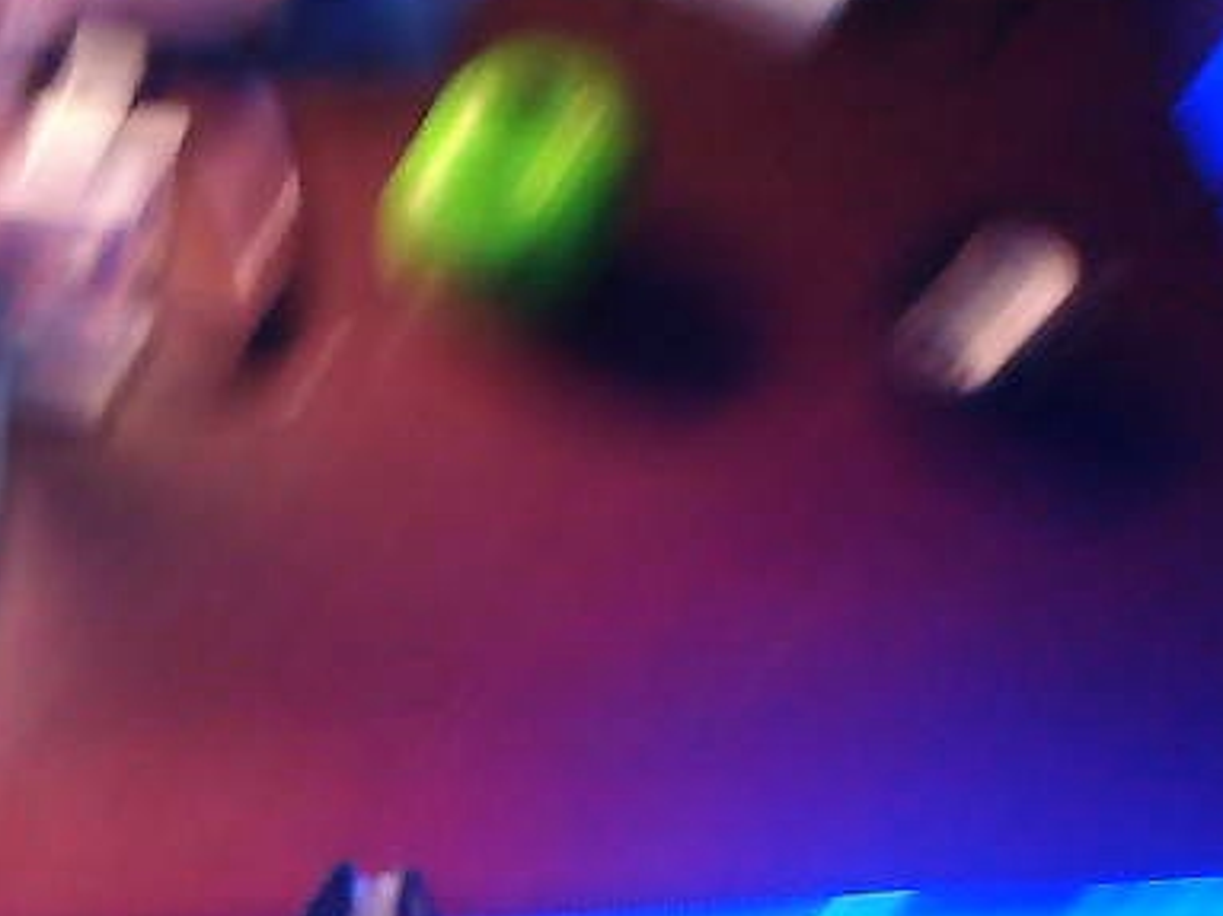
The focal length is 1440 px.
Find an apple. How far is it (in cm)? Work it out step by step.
Position in the image: (515, 167)
Endpoints: (415, 130), (617, 201)
Apparent span = sqrt((617 - 415)**2 + (201 - 130)**2) = 214 px
Physical span ~ 7.2 cm
Distance from the camera = focal length * physical span / apparent span = 1440 * 7.2 / 214 = 48.4 cm
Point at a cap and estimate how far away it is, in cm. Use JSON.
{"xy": [994, 307], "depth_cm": 51.7}
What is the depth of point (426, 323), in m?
0.52
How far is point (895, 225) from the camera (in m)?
0.56
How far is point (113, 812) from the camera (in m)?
0.42
